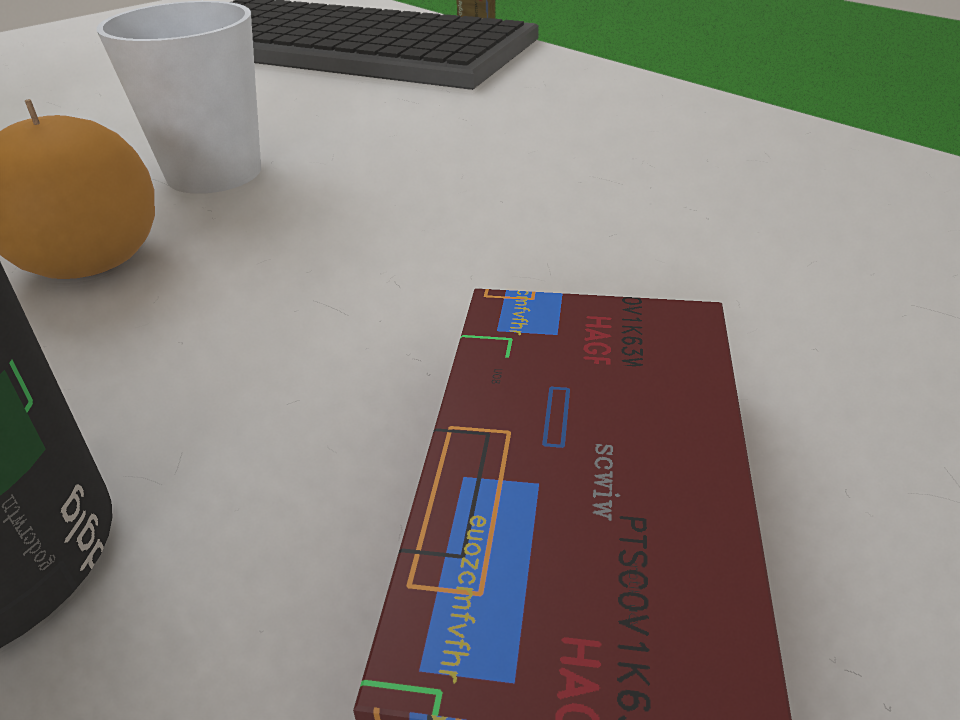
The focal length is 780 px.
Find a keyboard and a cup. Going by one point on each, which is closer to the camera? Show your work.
Keyboard: pixel (385, 42), depth ~ 59.8 cm
Cup: pixel (191, 89), depth ~ 39.4 cm
Depths: 39.4 < 59.8
Closer to the camera: cup
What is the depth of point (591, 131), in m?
0.490
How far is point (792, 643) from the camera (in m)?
0.207
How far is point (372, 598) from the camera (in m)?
0.222
